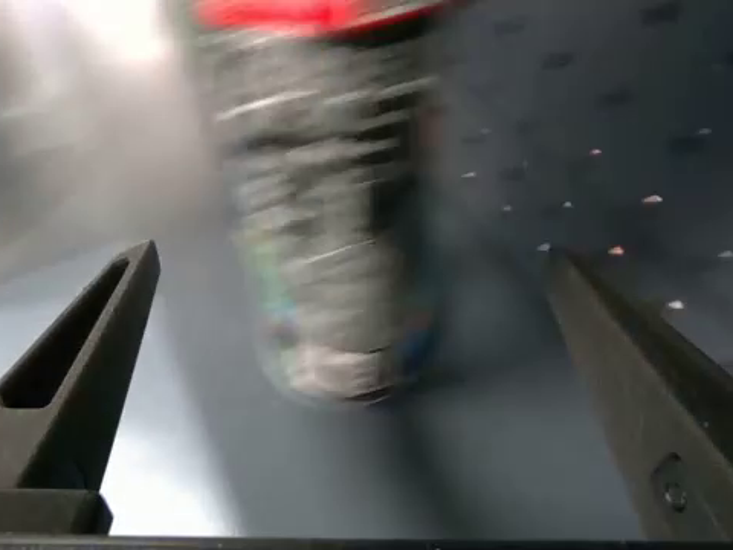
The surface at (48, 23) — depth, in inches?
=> 15.1 in.
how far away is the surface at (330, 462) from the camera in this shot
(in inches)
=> 7.7 in.
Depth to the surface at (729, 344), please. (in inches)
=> 6.9 in.
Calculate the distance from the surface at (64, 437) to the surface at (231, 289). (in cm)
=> 17.4 cm.
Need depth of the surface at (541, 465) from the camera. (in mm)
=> 200 mm.
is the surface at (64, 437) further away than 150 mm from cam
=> Nope.
